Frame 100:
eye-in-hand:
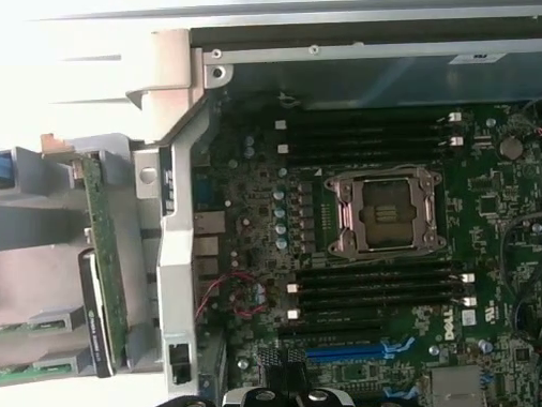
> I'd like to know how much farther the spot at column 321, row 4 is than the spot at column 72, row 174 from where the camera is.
2.6 in
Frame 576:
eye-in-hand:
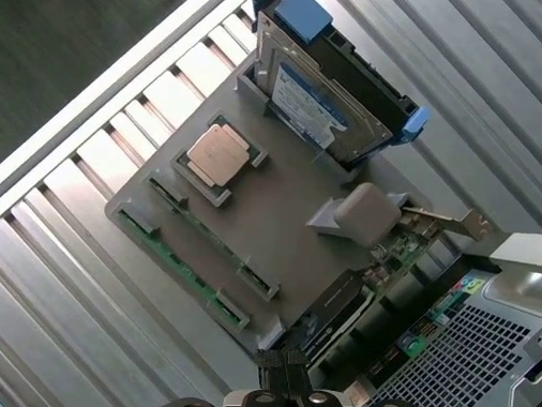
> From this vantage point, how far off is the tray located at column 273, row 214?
14.7 in
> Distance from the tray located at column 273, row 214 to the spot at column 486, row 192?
7.9 in
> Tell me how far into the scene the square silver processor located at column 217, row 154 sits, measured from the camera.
14.2 in
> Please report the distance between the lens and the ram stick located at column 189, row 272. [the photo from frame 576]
14.0 in
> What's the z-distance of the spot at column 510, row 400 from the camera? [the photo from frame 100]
14.4 in
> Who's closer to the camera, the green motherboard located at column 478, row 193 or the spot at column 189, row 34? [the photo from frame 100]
the spot at column 189, row 34
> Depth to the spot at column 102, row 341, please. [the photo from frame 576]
14.5 in
